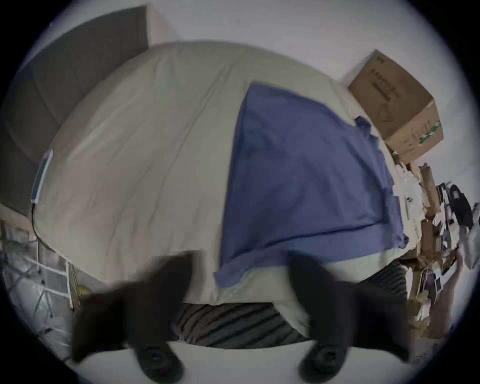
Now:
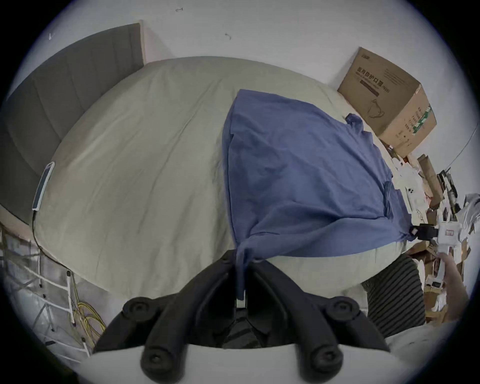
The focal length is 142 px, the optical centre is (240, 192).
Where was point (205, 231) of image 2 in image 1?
[216, 232]
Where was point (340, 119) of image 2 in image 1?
[350, 121]
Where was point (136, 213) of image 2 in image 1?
[144, 211]
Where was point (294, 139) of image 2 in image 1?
[305, 140]
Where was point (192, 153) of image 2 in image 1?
[203, 149]
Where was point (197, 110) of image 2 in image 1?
[208, 101]
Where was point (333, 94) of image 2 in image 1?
[344, 92]
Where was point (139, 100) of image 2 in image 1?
[145, 86]
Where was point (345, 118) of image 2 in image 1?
[354, 120]
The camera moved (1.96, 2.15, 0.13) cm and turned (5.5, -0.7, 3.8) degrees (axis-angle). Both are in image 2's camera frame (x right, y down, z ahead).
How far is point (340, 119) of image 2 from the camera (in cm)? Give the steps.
Match in image 1: (350, 121)
Lens distortion: too large to triangulate
Estimated depth ≈ 44.2 cm
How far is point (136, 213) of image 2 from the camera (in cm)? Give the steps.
Match in image 1: (144, 211)
Lens distortion: too large to triangulate
Estimated depth ≈ 17.2 cm
